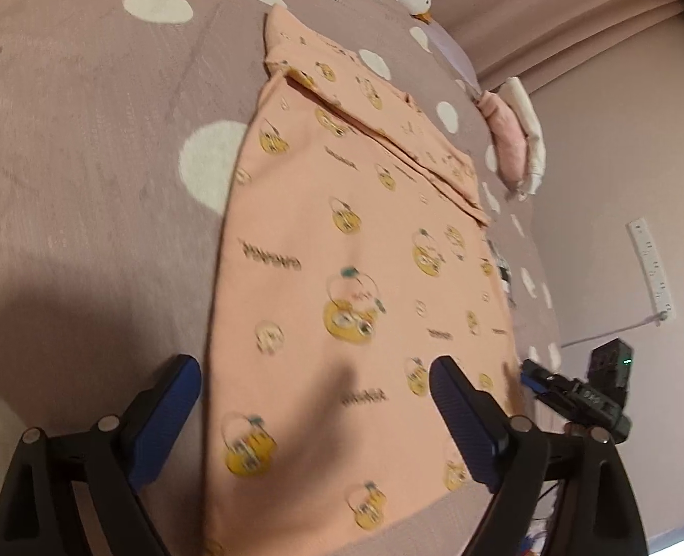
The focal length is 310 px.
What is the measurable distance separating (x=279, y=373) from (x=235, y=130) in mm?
136

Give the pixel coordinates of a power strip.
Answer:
(650, 268)

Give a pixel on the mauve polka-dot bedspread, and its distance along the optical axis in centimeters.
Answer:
(64, 196), 8.4 centimeters

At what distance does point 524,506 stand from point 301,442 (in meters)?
0.097

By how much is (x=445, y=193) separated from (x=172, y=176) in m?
0.317

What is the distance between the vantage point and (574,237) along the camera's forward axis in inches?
40.09

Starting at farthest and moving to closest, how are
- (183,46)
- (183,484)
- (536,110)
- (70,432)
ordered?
1. (536,110)
2. (183,46)
3. (183,484)
4. (70,432)

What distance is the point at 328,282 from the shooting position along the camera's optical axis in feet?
0.540

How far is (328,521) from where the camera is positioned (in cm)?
11.1

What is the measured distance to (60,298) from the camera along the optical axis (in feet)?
0.249

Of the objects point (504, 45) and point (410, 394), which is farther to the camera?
point (504, 45)

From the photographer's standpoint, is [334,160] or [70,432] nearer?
[70,432]

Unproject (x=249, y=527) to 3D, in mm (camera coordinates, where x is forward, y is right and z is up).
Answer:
(89, -34, -98)

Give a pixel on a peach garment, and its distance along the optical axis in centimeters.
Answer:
[344, 247], 18.4 centimeters

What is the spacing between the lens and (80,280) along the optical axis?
0.084 m

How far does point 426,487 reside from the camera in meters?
0.161

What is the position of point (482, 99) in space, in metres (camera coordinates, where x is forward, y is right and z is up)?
(0.576, 0.330, 0.402)

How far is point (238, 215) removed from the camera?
13.9cm

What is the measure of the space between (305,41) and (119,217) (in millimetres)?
284

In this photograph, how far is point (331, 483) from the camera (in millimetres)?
121
